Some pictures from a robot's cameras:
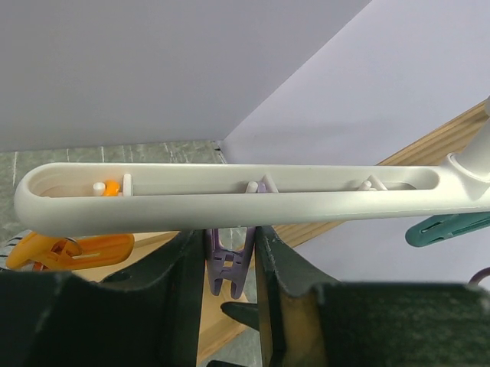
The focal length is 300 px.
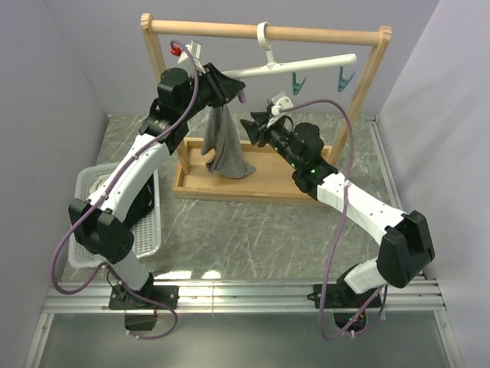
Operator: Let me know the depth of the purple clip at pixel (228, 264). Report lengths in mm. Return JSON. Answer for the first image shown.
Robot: {"value_mm": 141}
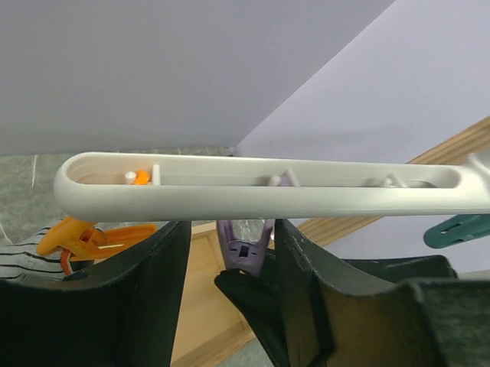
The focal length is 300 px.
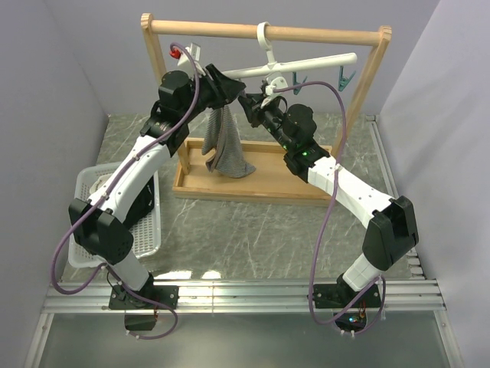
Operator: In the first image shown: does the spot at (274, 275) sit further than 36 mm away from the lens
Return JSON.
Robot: {"value": true}
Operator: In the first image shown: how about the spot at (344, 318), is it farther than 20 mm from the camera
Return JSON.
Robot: {"value": true}
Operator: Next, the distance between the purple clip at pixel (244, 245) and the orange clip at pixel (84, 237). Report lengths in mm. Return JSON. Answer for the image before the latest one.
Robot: {"value_mm": 76}
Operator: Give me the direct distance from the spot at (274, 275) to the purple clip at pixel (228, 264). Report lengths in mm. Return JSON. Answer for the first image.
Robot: {"value_mm": 67}
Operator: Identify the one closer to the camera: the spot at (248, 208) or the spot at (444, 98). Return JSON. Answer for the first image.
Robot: {"value": "spot at (248, 208)"}
